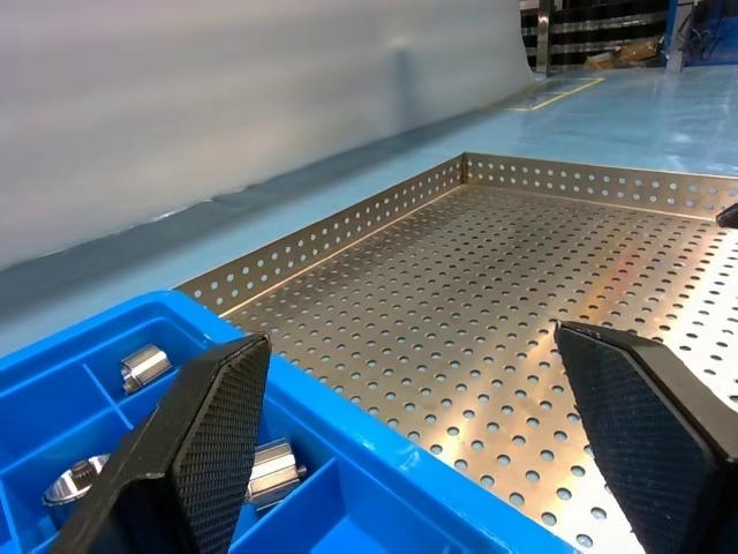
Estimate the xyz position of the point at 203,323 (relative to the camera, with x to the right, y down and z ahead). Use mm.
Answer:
(-93, 23, 253)

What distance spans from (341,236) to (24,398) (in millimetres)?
285

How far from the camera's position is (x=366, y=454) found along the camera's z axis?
16.3 cm

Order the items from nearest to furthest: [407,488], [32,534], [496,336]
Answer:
1. [407,488]
2. [32,534]
3. [496,336]

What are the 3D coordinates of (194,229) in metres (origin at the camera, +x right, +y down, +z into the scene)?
(-0.214, -0.065, 0.551)

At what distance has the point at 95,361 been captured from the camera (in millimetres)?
257

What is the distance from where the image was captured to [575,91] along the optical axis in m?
1.065

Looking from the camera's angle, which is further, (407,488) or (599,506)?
(599,506)

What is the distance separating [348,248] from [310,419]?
28.2cm

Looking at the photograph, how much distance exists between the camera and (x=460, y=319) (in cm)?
32.5

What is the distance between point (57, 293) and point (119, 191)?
175 millimetres

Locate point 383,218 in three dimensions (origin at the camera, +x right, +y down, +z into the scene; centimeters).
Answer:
(1.5, -6.8, 48.7)

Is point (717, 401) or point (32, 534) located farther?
point (32, 534)

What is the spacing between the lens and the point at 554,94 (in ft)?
3.500

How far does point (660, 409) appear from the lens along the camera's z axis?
0.069 m

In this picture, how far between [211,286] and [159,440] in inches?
12.53

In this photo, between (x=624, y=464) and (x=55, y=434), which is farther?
(x=55, y=434)

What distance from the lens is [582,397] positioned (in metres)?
0.095

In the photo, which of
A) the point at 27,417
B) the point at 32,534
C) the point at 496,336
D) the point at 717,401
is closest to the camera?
the point at 717,401

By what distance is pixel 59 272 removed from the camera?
48.0cm

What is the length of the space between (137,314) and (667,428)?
279 mm

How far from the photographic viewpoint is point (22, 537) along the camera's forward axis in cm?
17.5

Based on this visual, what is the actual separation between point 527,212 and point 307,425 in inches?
14.60
